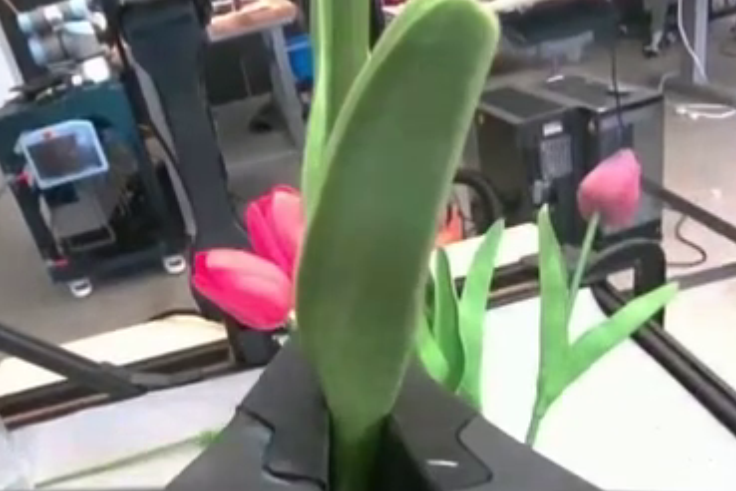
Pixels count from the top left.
Measured from the camera, the long leaf at (366, 382) is 77 mm away.
Edge to edge, the pink tulip at (611, 184) spans 34 mm.
The picture puts the pink tulip at (611, 184) at a depth of 360 mm.
Measured point to point, the pink tulip at (611, 184) and the long leaf at (366, 382) are 338 mm apart.
